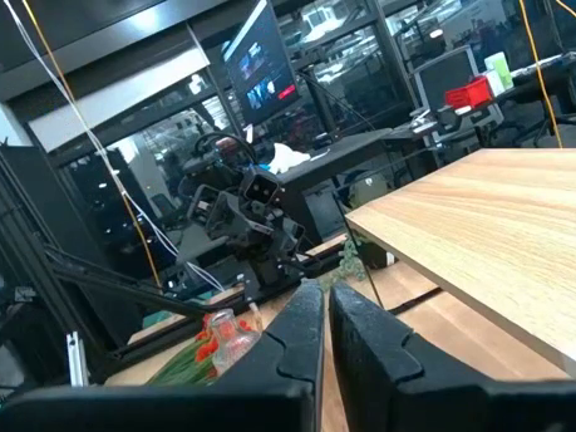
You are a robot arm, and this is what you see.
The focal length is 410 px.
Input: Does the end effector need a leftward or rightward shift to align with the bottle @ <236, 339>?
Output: left
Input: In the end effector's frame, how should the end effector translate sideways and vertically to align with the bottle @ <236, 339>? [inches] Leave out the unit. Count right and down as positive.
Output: (-2.8, 8.0)
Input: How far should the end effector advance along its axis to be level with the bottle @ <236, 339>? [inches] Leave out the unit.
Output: 10.2
